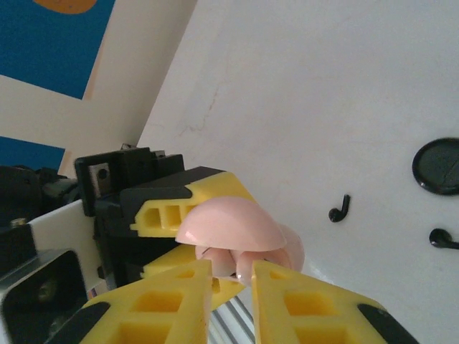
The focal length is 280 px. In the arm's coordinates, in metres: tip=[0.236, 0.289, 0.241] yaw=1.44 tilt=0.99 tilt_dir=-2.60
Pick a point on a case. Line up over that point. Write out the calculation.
Case: at (228, 226)
Going straight down, the gripper lands at: (406, 254)
Error right in the image ~ -0.005 m
Error up in the image ~ 0.015 m
Image right, in the arm's axes = (cos(yaw), sin(yaw)) = (cos(1.44), sin(1.44)) = (0.130, 0.991)
Image up, in the arm's axes = (-sin(yaw), cos(yaw)) = (-0.991, 0.130)
Move = error right * image right + error up * image up = -0.005 * (0.130, 0.991) + 0.015 * (-0.991, 0.130) = (-0.016, -0.003) m
Target = tip + move = (0.236, 0.289) + (-0.016, -0.003) = (0.220, 0.286) m
Length of the move = sqrt((-0.016)**2 + (-0.003)**2) = 0.016 m
Already lined up (within 0.02 m)? 0.016 < 0.02, so yes
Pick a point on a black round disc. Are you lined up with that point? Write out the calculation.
Black round disc: at (439, 166)
Going straight down, the gripper lands at: (406, 254)
Error right in the image ~ 0.038 m
Error up in the image ~ 0.073 m
Image right, in the arm's axes = (cos(yaw), sin(yaw)) = (cos(1.44), sin(1.44)) = (0.130, 0.991)
Image up, in the arm's axes = (-sin(yaw), cos(yaw)) = (-0.991, 0.130)
Move = error right * image right + error up * image up = 0.038 * (0.130, 0.991) + 0.073 * (-0.991, 0.130) = (-0.067, 0.047) m
Target = tip + move = (0.236, 0.289) + (-0.067, 0.047) = (0.169, 0.336) m
Length of the move = sqrt((-0.067)**2 + 0.047**2) = 0.082 m
Lined up (within 0.02 m)? 0.082 >= 0.02, so no
